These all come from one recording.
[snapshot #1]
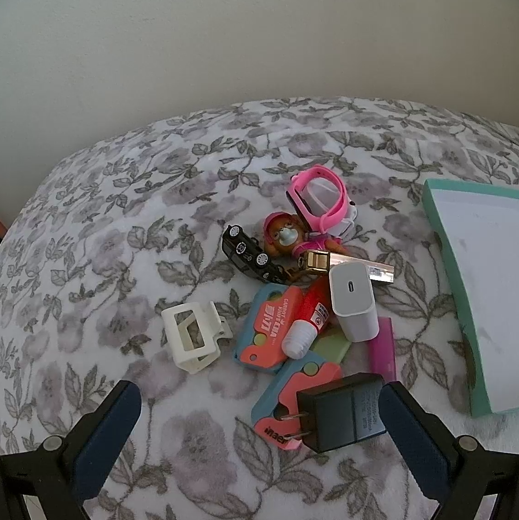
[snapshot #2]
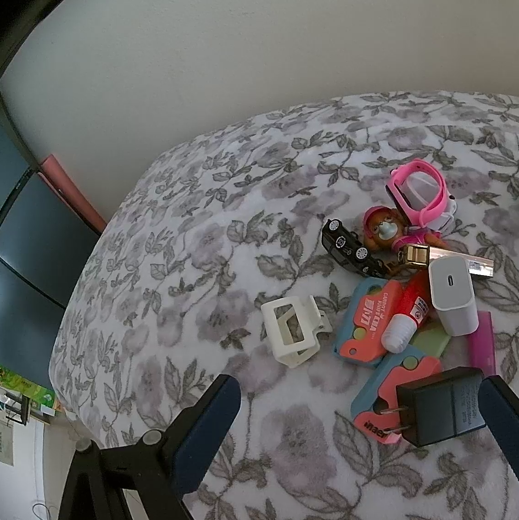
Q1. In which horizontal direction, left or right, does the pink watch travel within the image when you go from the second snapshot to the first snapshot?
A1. left

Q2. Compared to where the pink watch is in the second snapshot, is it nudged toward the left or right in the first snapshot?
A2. left

